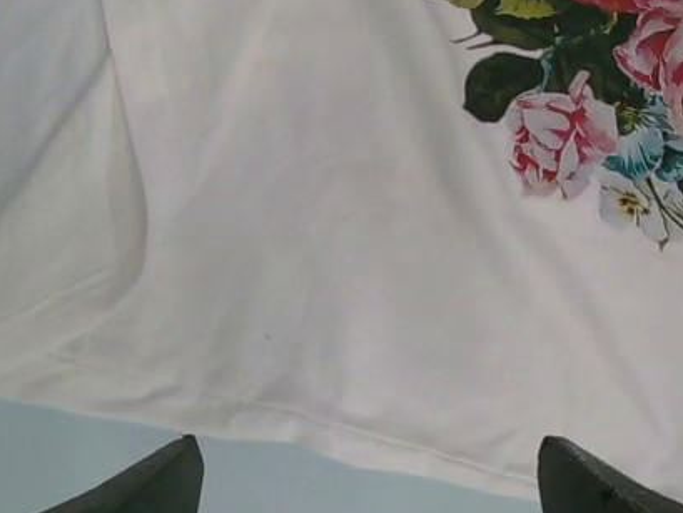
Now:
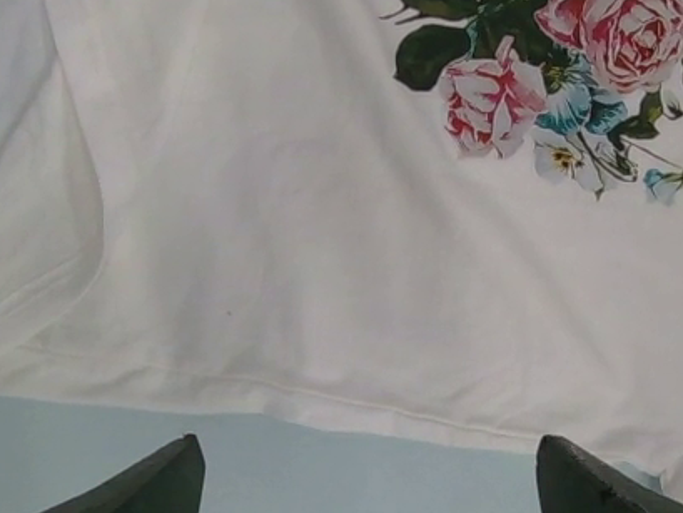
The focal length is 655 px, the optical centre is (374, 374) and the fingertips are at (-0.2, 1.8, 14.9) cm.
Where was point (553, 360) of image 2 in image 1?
[599, 411]
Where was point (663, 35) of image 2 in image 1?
out of view
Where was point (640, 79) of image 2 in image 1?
out of view
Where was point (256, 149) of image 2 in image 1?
[310, 169]
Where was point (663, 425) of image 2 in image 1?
out of view
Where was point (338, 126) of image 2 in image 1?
[397, 151]
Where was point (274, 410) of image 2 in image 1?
[308, 442]
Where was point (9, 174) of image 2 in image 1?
[50, 175]
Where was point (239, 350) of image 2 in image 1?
[274, 376]
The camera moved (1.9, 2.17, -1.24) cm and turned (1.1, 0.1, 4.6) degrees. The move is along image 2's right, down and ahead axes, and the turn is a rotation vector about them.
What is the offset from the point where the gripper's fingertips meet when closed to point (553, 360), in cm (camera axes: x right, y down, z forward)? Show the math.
Match in image 1: (599, 411)
Lens distortion: small
Without the rotation = (599, 411) rotated by (-1.1, -0.1, -4.6) degrees = (601, 405)
Shift in x = 601 − 553 = 48 px
Pixels from centre = 601 − 374 = 227 px
Depth = (focal length × move right − pixels from centre × move ahead) / shift = (655 × 1.9 − 227 × (-1.24)) / 48 = (1244.5 − (-281.48)) / 48 = 1525.98 / 48 = 31.8 cm
Right of the camera = (x − centre x) × depth / focal length = (553 − 374) × 31.8 / 655 = 8.7 cm
Down from the camera = (y − centre y) × depth / focal length = (360 − 374) × 31.8 / 655 = -0.7 cm
From the fingertips = (right, down, depth) − fingertips = (8.7, -0.7, 31.8) − (-0.2, 1.8, 14.9) = (8.9, -2.5, 16.9) cm
Would the fingertips close on that exact spot? no
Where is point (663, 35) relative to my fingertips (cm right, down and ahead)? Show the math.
Match in image 1: out of view, so can't triangulate
Depth by eye ≈ 30.1 cm
Right of the camera ≈ 13.5 cm
Down from the camera ≈ -15.8 cm
From the fingertips = (right, down, depth) − fingertips = (13.5, -15.8, 30.1) − (-0.2, 1.8, 14.9) = (13.7, -17.6, 15.2) cm
Would the fingertips close on that exact spot? no
